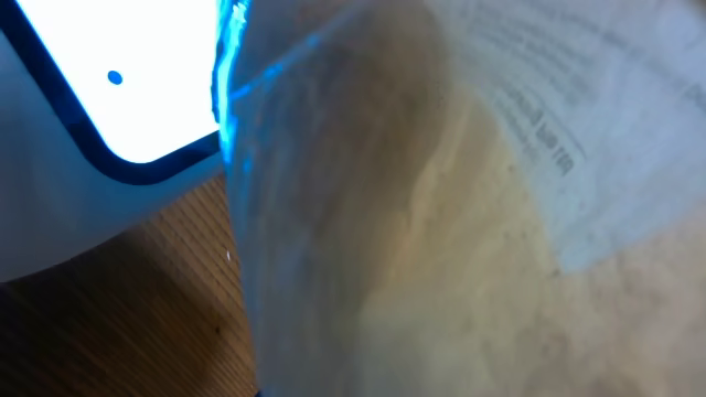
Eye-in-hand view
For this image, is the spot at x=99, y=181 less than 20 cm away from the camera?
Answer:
Yes.
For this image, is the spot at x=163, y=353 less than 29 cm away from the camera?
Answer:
Yes.
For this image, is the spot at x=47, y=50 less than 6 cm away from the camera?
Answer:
No.
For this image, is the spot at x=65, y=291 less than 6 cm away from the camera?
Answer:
No.
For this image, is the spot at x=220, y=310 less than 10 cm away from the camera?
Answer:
No.
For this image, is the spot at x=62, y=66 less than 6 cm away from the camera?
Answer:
No.
